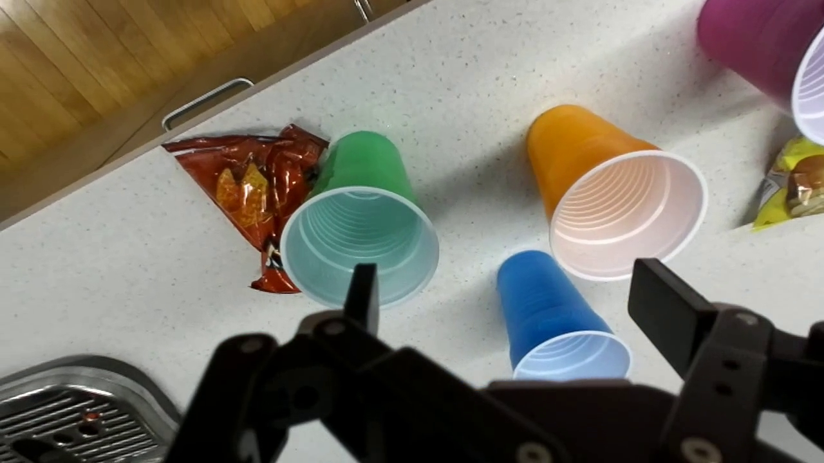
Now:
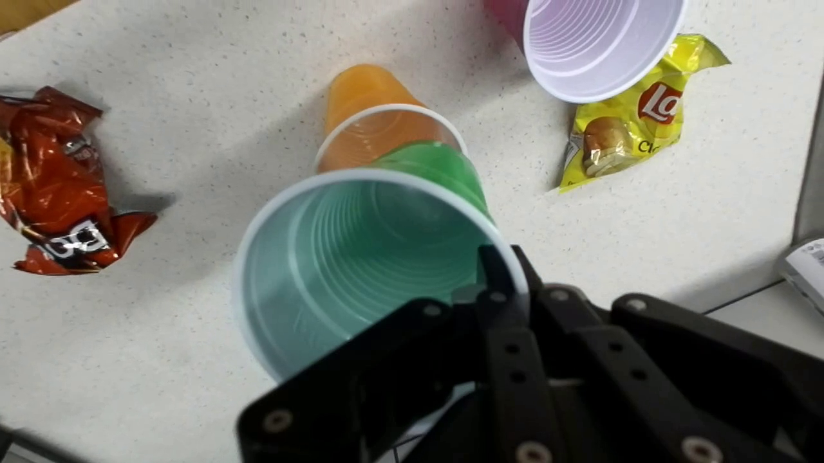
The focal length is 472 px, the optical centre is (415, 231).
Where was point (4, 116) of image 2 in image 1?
[260, 152]
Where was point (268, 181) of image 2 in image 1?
[456, 214]
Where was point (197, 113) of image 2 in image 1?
[406, 151]
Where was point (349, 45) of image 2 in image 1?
[556, 87]
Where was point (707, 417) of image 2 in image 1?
on the gripper
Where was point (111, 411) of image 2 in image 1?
hidden
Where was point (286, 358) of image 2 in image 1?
hidden
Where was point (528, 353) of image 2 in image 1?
on the gripper
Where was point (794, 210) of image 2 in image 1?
out of view
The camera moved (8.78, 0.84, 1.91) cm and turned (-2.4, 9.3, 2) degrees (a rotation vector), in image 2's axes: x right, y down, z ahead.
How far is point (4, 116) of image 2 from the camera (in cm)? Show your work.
Same point in image 1: (260, 152)
Lens distortion: small
Without the rotation = (260, 152) rotated by (2.4, -9.3, -2) degrees = (164, 132)
Disparity in x = 164 - 4 = 160 px
Pixels from centre = 164 - 415 = -251 px
Depth = (focal length × move right - pixels from centre × move ahead) / disparity = (472 × 8.78 - (-251) × 1.91) / 160 = (4144.16 - (-479.41)) / 160 = 4623.57 / 160 = 28.9 cm
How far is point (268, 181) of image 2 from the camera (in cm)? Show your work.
Same point in image 1: (456, 214)
Lens distortion: small
Without the rotation = (456, 214) rotated by (2.4, -9.3, -2) degrees = (378, 194)
Disparity in x = 378 - 268 = 110 px
Pixels from centre = 378 - 415 = -37 px
Depth = (focal length × move right - pixels from centre × move ahead) / disparity = (472 × 8.78 - (-37) × 1.91) / 110 = (4144.16 - (-70.67)) / 110 = 4214.83 / 110 = 38.3 cm
